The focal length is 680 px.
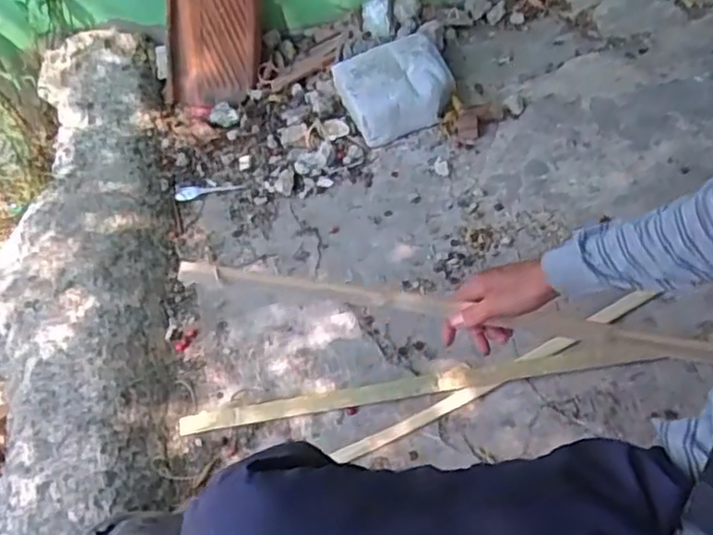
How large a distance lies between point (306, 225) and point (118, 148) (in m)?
0.47

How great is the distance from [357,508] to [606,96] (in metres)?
1.24

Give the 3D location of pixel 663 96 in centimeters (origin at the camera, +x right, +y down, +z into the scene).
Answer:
(64.2, -35.8, 142.8)

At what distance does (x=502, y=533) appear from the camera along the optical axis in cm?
47.0

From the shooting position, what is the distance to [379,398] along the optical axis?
1078 mm

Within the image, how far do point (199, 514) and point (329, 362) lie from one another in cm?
70.4

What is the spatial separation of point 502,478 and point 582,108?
1118 mm

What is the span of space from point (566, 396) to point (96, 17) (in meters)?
1.40

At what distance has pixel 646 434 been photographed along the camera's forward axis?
0.98 m

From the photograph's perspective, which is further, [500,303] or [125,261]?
[125,261]

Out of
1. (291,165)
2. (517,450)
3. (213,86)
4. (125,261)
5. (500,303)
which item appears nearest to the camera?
(500,303)

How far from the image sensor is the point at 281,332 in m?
1.21

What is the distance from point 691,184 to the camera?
4.139ft

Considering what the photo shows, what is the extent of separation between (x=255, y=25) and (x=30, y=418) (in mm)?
976

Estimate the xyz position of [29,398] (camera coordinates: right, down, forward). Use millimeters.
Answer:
(-529, 211, 1112)

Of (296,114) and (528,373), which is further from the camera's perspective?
(296,114)

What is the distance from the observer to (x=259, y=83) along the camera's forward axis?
1.63 metres

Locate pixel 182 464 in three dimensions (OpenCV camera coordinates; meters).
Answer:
(-0.275, 0.311, 1.083)

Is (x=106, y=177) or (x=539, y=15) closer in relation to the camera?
(x=106, y=177)

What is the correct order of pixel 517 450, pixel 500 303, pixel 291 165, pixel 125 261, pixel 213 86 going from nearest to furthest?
pixel 500 303 < pixel 517 450 < pixel 125 261 < pixel 291 165 < pixel 213 86

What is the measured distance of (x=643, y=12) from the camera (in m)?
1.61

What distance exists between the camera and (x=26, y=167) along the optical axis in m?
1.95

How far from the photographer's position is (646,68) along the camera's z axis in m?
1.49
